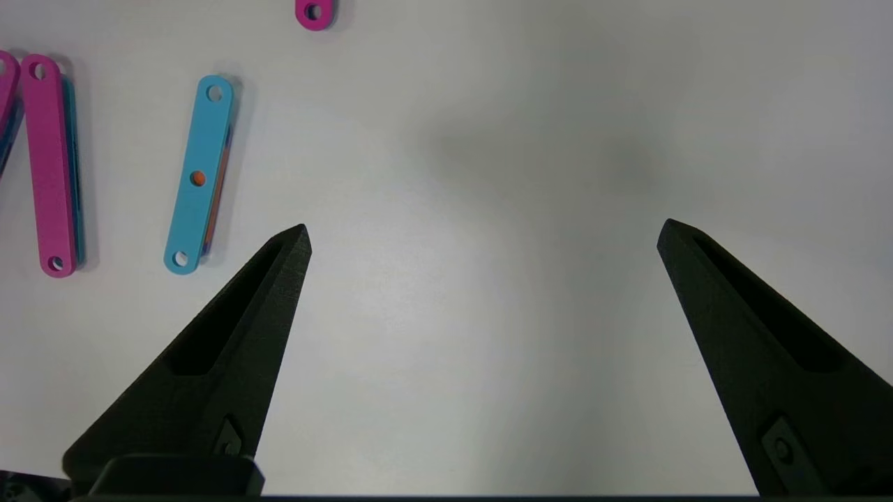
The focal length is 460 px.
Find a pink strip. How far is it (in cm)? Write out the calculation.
Position in the image: (49, 166)
Edges: (39, 55), (58, 276)
Apparent span = sqrt((58 - 39)^2 + (276 - 55)^2) = 222 px
Actual span ≈ 12.9 cm
Distance = focal length * actual span / apparent span = 460 * 12.9 / 222 = 26.7 cm
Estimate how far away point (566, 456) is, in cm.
30.7
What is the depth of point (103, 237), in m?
0.285
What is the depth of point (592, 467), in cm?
30.8
